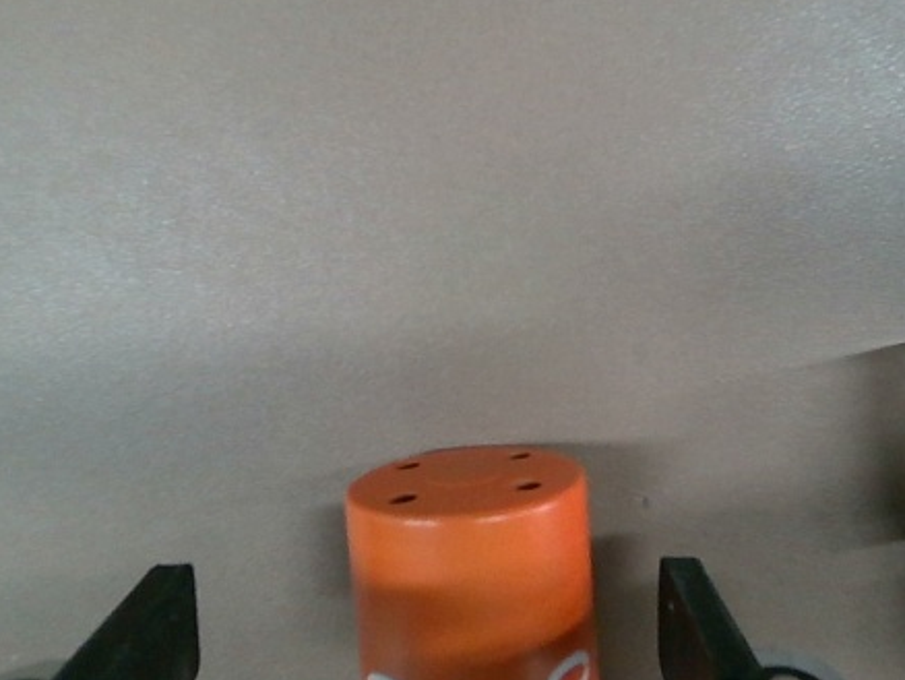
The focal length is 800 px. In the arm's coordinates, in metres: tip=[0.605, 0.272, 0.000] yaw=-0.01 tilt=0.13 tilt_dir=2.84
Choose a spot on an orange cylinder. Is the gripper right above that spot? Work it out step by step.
Orange cylinder: pixel (467, 538)
Going straight down, the gripper lands at: (431, 580)
Error right in the image: about 0.012 m
Error up in the image: about 0.021 m
Image right, in the arm's axes = (cos(yaw), sin(yaw)) = (cos(-0.01), sin(-0.01)) = (1.000, -0.010)
Image up, in the arm's axes = (-sin(yaw), cos(yaw)) = (0.010, 1.000)
Move = error right * image right + error up * image up = 0.012 * (1.000, -0.010) + 0.021 * (0.010, 1.000) = (0.012, 0.021) m
New position = tip + move = (0.605, 0.272) + (0.012, 0.021) = (0.617, 0.293) m
Length of the move = sqrt(0.012^2 + 0.021^2) = 0.024 m
Lined up (within 0.02 m)? 0.024 >= 0.02, so no
